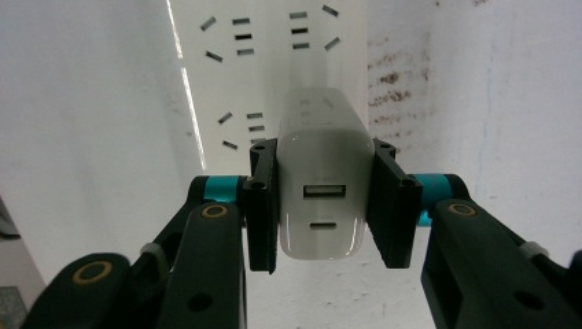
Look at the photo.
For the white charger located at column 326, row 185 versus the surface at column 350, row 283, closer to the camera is the white charger located at column 326, row 185.
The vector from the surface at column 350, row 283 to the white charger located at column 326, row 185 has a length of 14.9cm.
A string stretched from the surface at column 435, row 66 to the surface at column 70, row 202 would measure 23.3cm.
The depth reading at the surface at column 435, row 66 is 16.9cm.
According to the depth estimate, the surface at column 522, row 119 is 18.4cm from the camera.
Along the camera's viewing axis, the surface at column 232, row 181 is 9.2cm out.
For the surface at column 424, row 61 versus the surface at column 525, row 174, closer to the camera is the surface at column 424, row 61.
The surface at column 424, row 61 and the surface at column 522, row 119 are 7.7cm apart.
